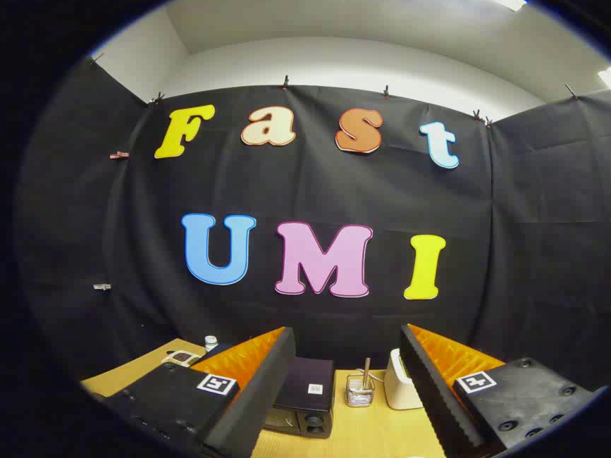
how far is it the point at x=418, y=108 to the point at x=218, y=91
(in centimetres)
107.3 cm

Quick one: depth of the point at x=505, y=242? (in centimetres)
74.7 cm

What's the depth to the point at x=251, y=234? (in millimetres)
890 mm

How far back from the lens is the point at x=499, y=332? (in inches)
25.6 in

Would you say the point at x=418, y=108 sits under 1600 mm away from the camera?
yep

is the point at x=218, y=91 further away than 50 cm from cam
yep

